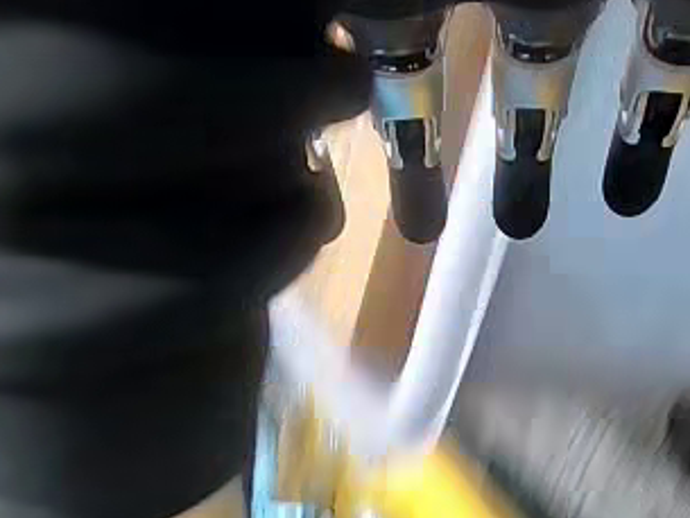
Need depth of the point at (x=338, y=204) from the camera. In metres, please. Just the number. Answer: 0.078
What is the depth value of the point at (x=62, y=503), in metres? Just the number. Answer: 0.078
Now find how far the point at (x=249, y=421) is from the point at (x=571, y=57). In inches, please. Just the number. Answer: 3.4
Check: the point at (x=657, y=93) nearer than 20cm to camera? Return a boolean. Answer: true
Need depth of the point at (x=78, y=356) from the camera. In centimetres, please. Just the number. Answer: 6.7
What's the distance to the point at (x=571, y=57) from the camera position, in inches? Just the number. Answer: 4.9
